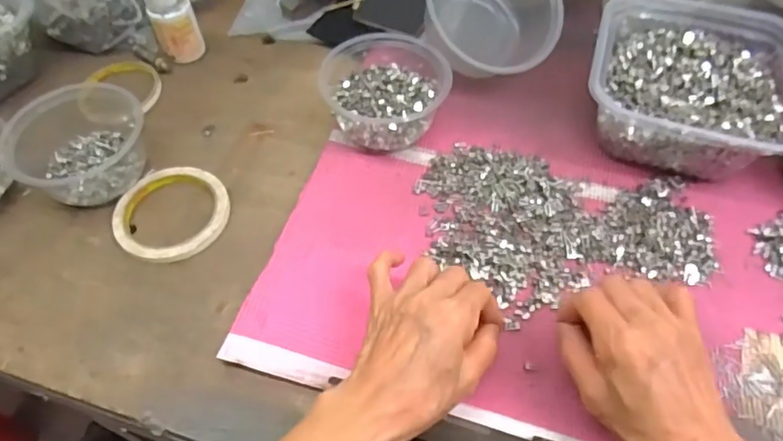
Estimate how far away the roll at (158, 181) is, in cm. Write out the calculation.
Edges: (112, 214), (229, 214)
Actual span ≈ 10.5 cm
Span in the image = 229 − 112 = 117 px
Focal length ≈ 550 px
Distance = focal length × actual span / span in the image = 550 × 10.5 / 117 = 49.4 cm
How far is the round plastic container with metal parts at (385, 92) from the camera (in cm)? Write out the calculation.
Edges: (318, 86), (452, 86)
Actual span ≈ 12.6 cm
Span in the image = 452 − 318 = 134 px
Distance = focal length × actual span / span in the image = 550 × 12.6 / 134 = 51.7 cm
